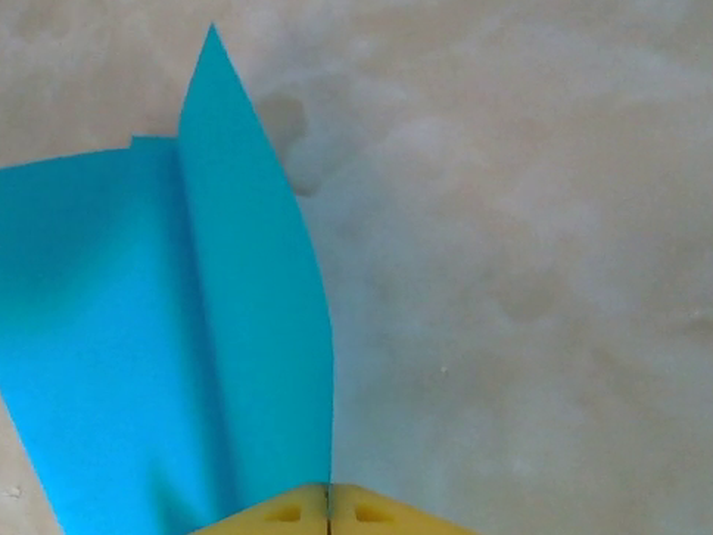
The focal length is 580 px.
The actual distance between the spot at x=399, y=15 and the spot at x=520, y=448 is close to four inches.
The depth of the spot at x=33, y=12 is eight inches.
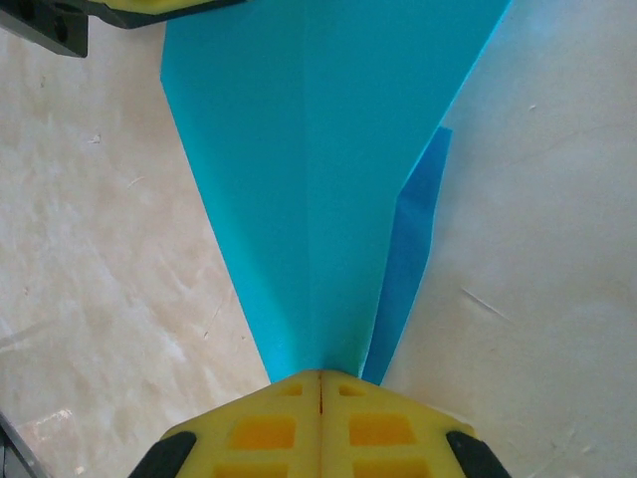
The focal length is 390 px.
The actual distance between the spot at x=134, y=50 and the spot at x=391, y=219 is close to five inches.
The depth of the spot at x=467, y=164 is three inches.
